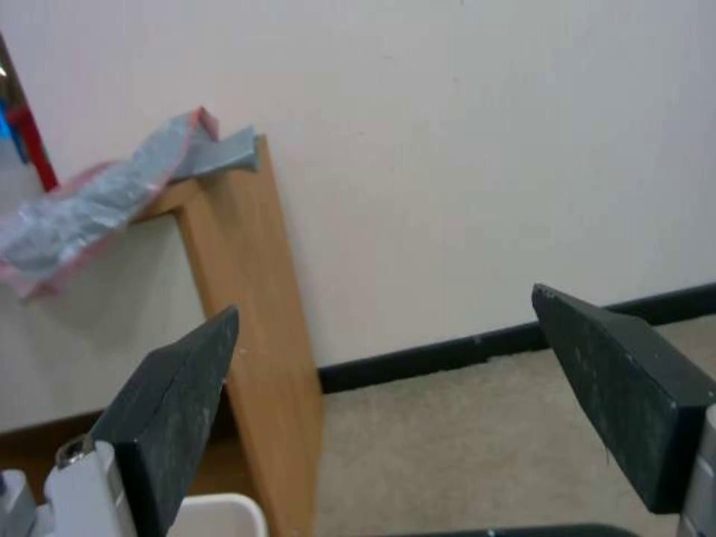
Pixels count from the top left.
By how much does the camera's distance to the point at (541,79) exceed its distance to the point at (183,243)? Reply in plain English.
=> Roughly 308 mm farther from the camera.
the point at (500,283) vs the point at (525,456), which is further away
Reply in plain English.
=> My answer is the point at (500,283).
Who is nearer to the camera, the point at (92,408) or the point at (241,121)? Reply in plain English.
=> The point at (92,408) is nearer.
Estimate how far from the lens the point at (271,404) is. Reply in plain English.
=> It's roughly 497 mm from the lens.
